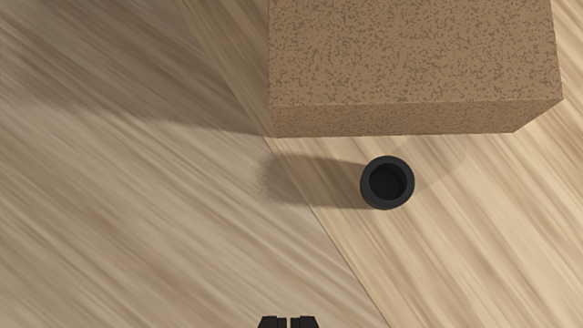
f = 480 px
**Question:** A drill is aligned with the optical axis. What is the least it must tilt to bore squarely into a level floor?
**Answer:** 12°

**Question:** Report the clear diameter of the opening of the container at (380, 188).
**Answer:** 22 millimetres

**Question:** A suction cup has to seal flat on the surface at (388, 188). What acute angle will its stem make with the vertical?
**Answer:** 0°

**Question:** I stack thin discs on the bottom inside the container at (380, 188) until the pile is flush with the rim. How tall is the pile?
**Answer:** 21 millimetres

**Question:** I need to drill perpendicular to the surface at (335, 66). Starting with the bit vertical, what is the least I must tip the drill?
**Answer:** 0°

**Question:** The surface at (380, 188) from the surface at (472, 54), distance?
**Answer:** 96 millimetres

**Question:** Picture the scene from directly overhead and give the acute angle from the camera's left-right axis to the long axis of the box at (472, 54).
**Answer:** 1°

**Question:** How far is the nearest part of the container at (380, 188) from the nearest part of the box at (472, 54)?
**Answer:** 19 millimetres

